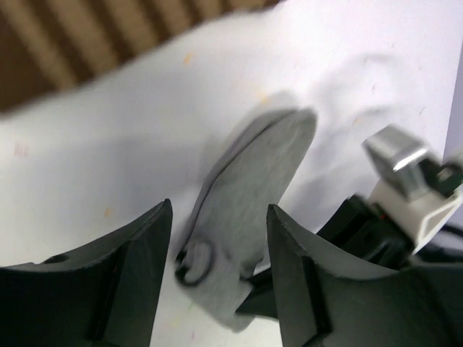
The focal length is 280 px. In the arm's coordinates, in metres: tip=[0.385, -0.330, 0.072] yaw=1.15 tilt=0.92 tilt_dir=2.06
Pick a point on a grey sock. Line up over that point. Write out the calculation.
Grey sock: at (222, 252)
Spot straight below the gripper: (169, 187)
Gap right in the picture ~ 0.038 m
Gap up in the picture ~ -0.055 m
Picture right, in the arm's axes = (cos(yaw), sin(yaw)) = (cos(1.15), sin(1.15)) = (0.408, 0.913)
Picture up, in the arm's axes = (-sin(yaw), cos(yaw)) = (-0.913, 0.408)
Move = gap right * picture right + gap up * picture up = 0.038 * (0.408, 0.913) + (-0.055) * (-0.913, 0.408) = (0.066, 0.012) m
Goal = tip + move = (0.385, -0.330) + (0.066, 0.012) = (0.451, -0.318) m
Length of the move = sqrt(0.066**2 + 0.012**2) = 0.067 m
Already lined up (within 0.02 m)? 0.067 >= 0.02, so no
